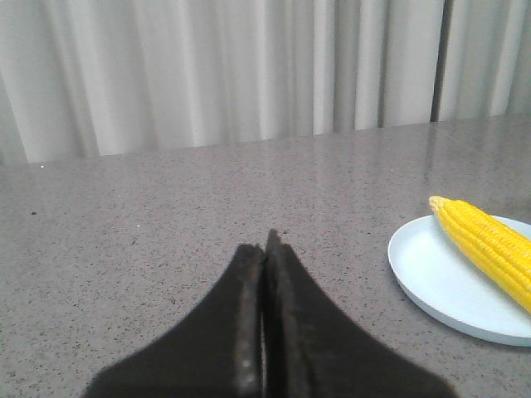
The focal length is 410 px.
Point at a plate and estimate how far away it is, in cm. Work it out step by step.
Pixel: (436, 275)
Opposite edges: (396, 231), (506, 344)
Size in pixels = √((506 - 396)² + (344 - 231)²) = 158 px
True size ≈ 15.0 cm
Depth = focal length · true size / size in pixels = 410 · 15.0 / 158 = 38.9 cm
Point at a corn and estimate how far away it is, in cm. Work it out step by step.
Pixel: (499, 250)
Opposite edges: (473, 262), (506, 226)
Size in pixels = √((506 - 473)² + (262 - 226)²) = 49 px
True size ≈ 4.7 cm
Depth = focal length · true size / size in pixels = 410 · 4.7 / 49 = 39.3 cm
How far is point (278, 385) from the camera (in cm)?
8.1
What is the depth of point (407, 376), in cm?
6.0
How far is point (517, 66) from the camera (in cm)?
82.8
